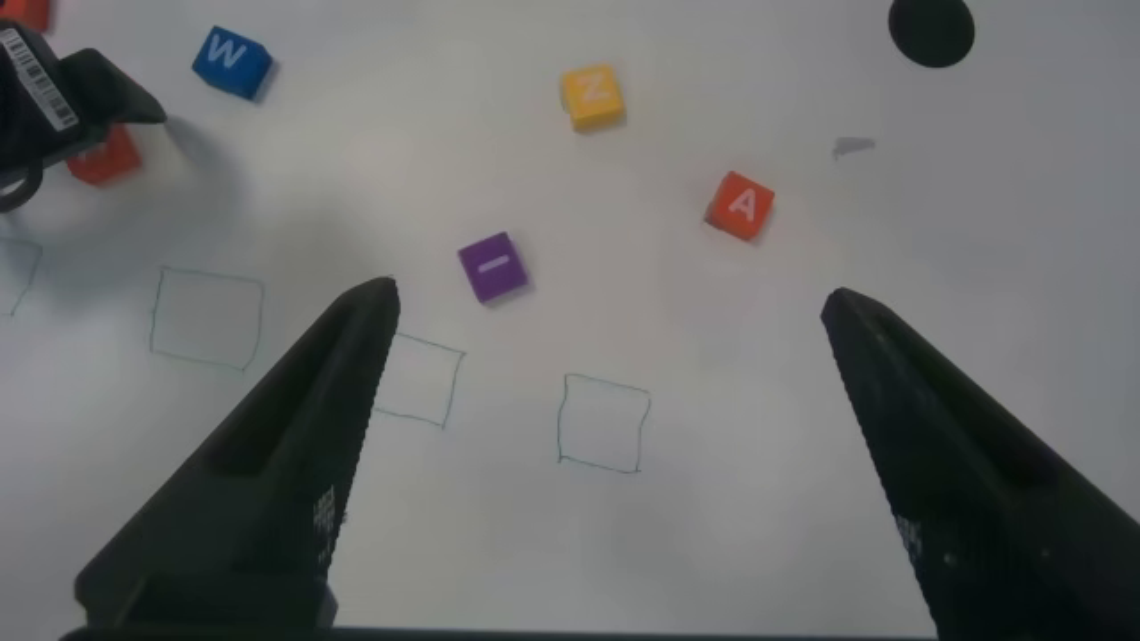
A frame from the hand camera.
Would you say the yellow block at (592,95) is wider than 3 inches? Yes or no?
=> No
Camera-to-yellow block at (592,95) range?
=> 13 inches
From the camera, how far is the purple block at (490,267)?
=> 13 inches
